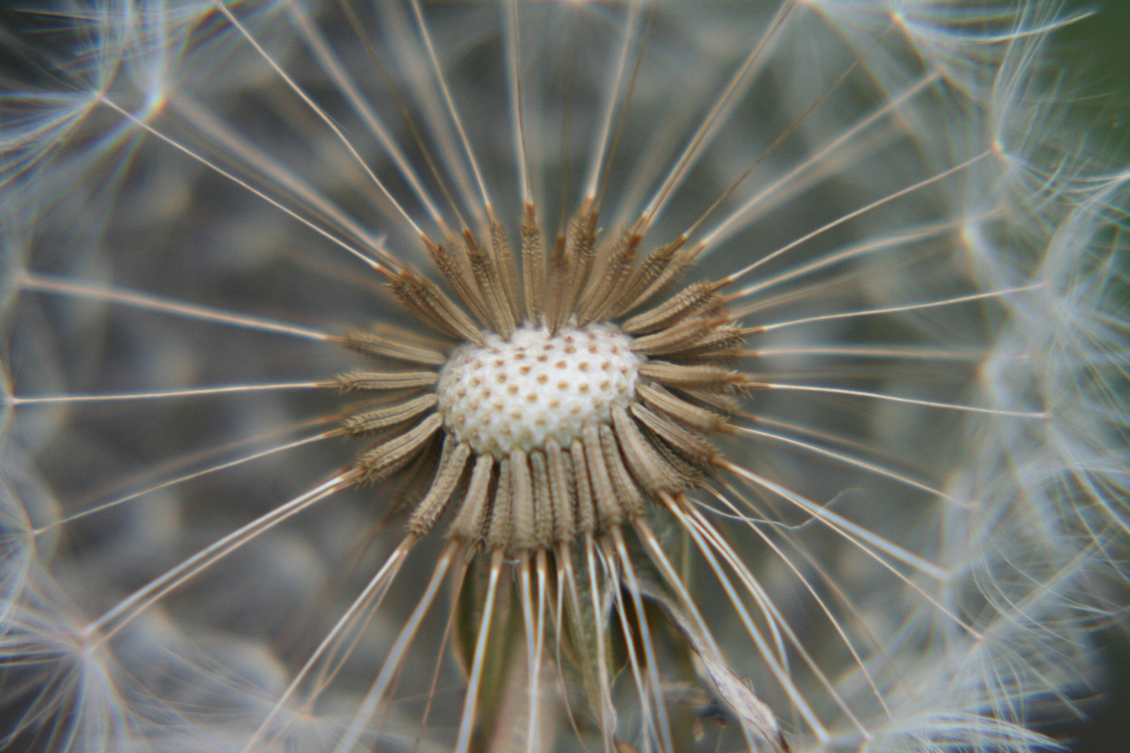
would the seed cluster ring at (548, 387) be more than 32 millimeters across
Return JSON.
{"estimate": false}
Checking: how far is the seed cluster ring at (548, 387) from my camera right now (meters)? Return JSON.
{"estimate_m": 0.026}
